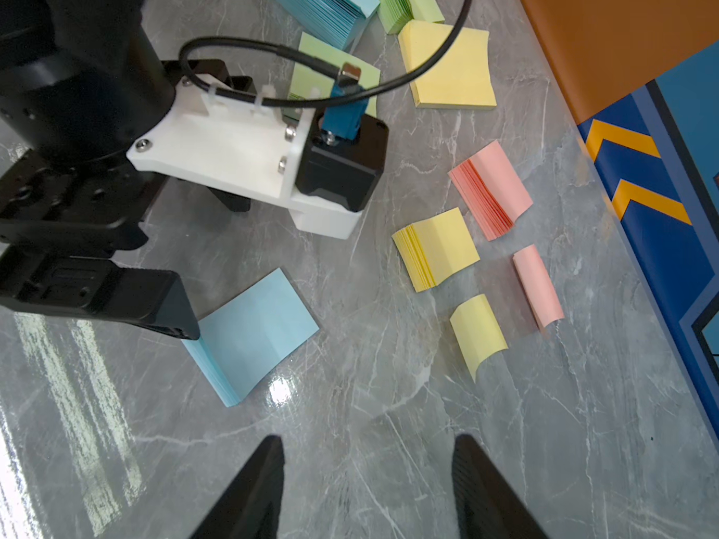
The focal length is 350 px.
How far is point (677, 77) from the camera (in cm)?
38.6
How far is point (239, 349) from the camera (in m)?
0.236
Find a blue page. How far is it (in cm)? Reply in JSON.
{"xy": [260, 327], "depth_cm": 24.3}
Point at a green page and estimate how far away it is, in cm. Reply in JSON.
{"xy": [427, 10], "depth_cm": 37.2}
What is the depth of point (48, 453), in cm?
19.3
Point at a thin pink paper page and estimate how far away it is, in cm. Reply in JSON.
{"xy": [527, 259], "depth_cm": 35.9}
